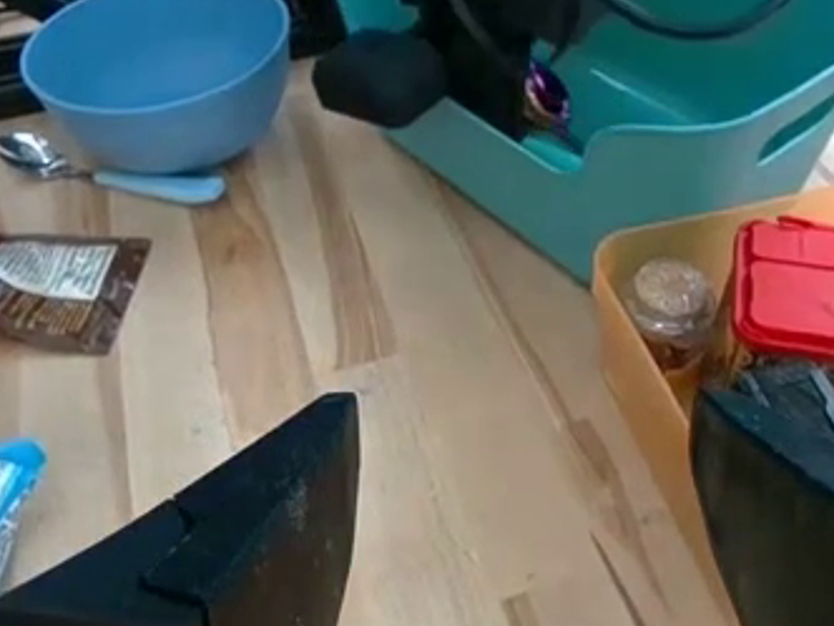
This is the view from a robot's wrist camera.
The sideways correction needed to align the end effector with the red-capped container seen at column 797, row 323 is 107 mm to the right.
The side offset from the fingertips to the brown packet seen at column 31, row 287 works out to 233 mm to the left.
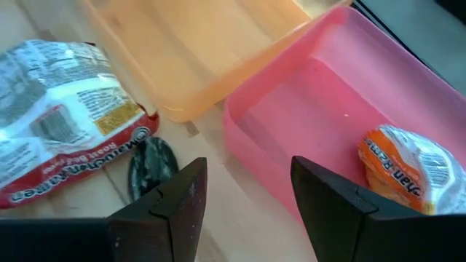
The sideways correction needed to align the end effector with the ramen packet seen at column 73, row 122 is 121 mm to the left.
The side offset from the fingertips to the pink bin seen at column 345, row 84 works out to 127 mm to the right.
